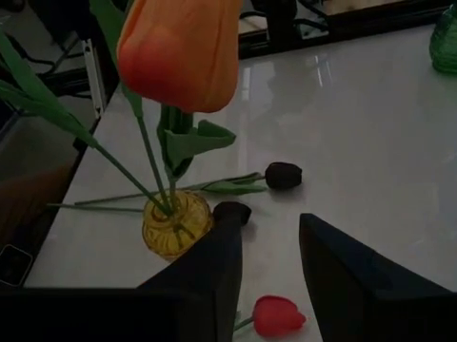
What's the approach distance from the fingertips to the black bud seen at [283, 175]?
I'd say 256 mm.

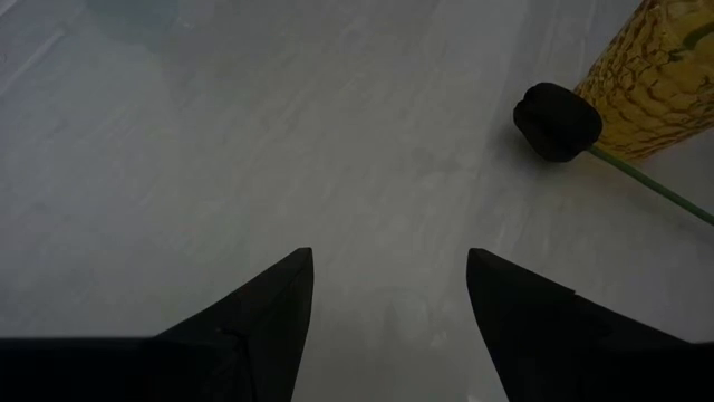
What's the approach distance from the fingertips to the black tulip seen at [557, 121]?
I'd say 94 mm.

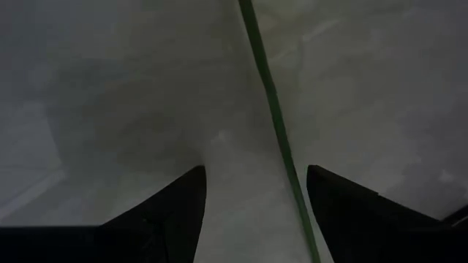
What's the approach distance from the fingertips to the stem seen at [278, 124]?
I'd say 10 mm.

